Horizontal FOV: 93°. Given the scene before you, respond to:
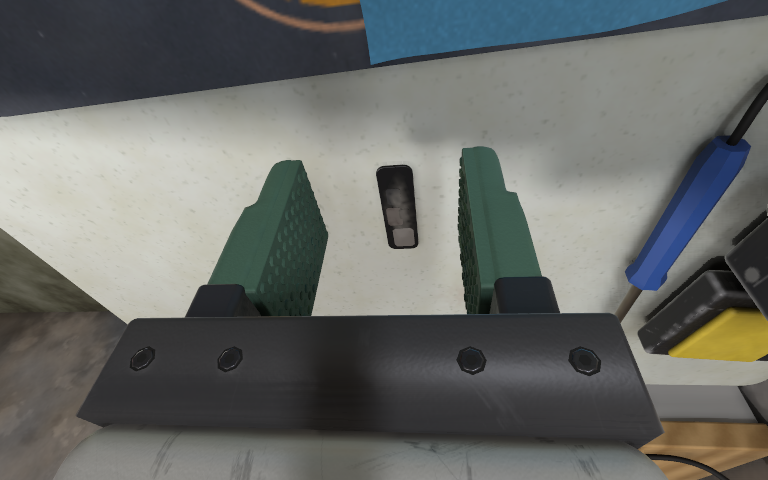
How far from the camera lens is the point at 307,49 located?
0.497 ft

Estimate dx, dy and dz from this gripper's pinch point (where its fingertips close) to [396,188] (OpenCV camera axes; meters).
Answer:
(0.006, -0.014, 0.075)

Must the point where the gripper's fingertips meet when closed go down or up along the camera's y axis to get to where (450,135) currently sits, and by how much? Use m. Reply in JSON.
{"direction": "up", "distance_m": 0.036}

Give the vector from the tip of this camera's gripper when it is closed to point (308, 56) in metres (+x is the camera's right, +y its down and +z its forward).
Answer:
(-0.033, -0.062, 0.023)

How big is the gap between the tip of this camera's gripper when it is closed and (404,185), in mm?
75

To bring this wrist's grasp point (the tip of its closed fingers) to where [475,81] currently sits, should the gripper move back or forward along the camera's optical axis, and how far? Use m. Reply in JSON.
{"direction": "forward", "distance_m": 0.029}

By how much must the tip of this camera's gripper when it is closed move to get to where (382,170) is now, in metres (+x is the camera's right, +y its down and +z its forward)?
(-0.002, -0.022, 0.066)

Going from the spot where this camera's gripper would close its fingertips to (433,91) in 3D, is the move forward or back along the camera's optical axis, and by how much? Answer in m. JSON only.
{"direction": "forward", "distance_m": 0.033}

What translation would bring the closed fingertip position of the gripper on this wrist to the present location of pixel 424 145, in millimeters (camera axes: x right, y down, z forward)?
(20, -33, 55)

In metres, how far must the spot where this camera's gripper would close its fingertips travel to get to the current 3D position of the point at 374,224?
0.10

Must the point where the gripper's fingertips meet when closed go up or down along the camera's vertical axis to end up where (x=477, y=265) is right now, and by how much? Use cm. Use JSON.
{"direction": "down", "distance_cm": 2.1}

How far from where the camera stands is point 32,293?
1852 millimetres

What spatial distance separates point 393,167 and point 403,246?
6.5 centimetres

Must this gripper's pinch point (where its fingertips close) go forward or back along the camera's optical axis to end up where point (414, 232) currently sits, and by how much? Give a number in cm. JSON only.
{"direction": "forward", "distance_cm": 10.1}

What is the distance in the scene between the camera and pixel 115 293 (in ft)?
1.03

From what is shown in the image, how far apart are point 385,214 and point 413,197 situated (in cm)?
2.2

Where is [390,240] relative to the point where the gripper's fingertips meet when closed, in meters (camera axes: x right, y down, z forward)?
(0.003, 0.016, 0.108)

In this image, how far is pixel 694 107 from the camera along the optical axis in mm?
162

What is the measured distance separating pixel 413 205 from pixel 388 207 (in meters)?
0.01

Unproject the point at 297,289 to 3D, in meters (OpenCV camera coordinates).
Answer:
(-0.026, 0.015, 0.111)
